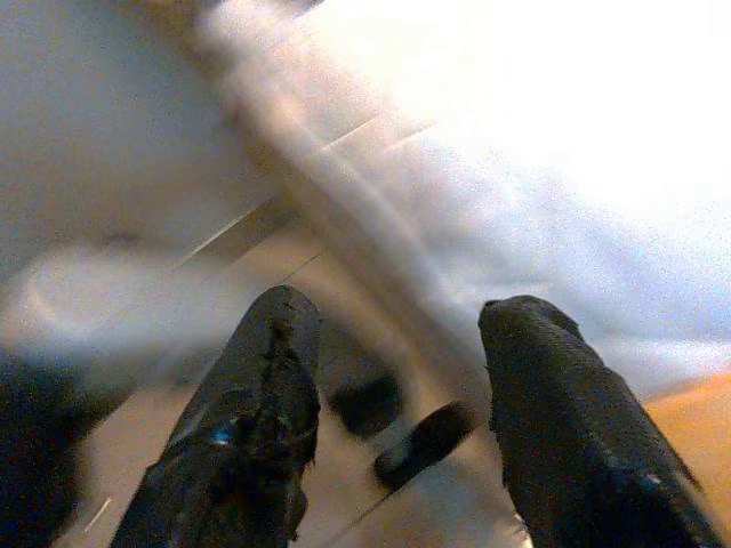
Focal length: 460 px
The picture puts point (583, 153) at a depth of 21.1 cm.
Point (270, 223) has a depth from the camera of 91.8 cm.
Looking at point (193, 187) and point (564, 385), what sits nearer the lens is point (564, 385).
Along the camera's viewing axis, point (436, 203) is 26.8 cm out.
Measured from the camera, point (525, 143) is 23.1 cm away.
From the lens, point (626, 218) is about 18.9 cm away.
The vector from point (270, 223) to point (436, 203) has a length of 69.1 cm.
